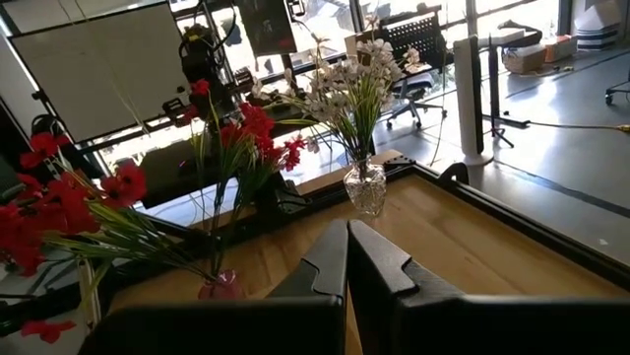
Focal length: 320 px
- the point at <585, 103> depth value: 2.91 m.
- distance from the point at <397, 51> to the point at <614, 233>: 1.64 m.
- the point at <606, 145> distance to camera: 2.25 m.
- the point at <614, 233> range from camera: 1.55 m.
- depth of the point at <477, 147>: 2.54 m.
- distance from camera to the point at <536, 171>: 2.20 m.
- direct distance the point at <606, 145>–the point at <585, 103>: 0.90 m.
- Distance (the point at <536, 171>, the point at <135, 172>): 2.52 m.
